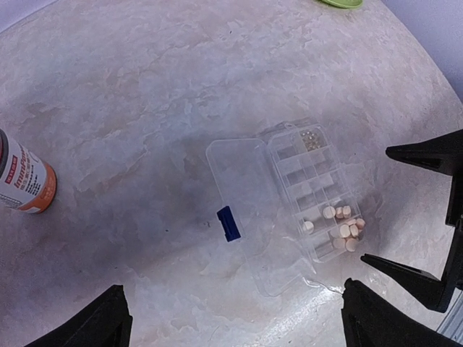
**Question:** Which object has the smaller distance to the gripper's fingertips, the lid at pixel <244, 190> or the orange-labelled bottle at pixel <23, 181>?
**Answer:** The lid.

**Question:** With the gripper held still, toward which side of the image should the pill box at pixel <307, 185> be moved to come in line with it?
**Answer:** Left.

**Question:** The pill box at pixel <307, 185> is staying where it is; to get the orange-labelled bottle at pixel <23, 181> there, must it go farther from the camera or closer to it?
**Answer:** Farther.

